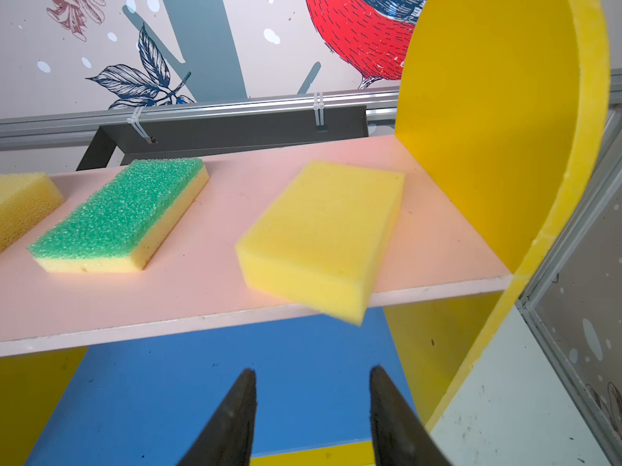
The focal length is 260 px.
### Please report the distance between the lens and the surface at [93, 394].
0.379 m

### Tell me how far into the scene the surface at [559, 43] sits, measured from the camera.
0.107 m

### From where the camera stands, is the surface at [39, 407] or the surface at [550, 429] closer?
the surface at [39, 407]

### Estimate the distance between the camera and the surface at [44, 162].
0.508 m

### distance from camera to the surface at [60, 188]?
0.265 m

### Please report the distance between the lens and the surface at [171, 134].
0.408 m

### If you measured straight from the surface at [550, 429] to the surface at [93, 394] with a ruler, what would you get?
0.697 m

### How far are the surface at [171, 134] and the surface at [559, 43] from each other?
0.445 m

